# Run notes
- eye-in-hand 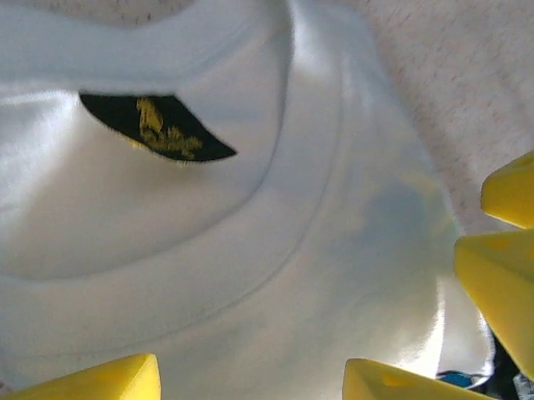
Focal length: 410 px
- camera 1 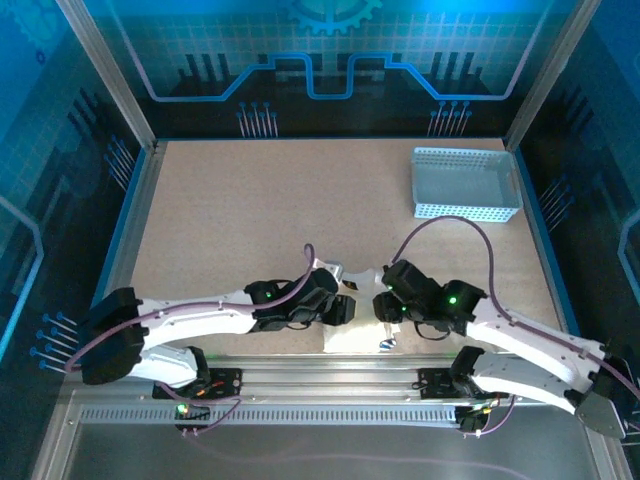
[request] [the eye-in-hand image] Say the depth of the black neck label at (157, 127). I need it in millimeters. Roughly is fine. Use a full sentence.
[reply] The camera sees the black neck label at (157, 127) at a depth of 131 mm.
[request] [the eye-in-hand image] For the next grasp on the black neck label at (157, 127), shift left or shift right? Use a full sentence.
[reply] Relative to the end effector, the black neck label at (157, 127) falls on the left.
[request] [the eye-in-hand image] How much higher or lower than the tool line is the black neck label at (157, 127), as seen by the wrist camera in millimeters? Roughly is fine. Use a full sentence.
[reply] The up/down offset of the black neck label at (157, 127) from the tool axis, in the gripper's frame, is 43 mm up.
